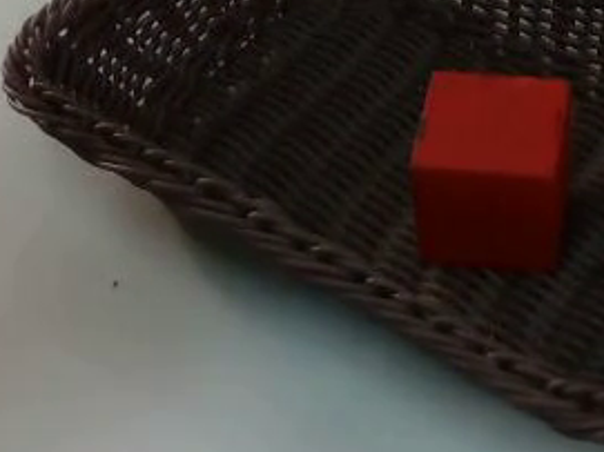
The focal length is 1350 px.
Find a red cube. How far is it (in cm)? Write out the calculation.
Position in the image: (491, 145)
Opposite edges: (483, 269), (495, 75)
Apparent size = sqrt((495 - 483)^2 + (269 - 75)^2) = 194 px
Physical size ≈ 6.9 cm
Distance = focal length * physical size / apparent size = 1350 * 6.9 / 194 = 48.0 cm
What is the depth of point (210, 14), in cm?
56.4
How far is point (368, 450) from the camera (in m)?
0.450
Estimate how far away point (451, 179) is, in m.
0.455
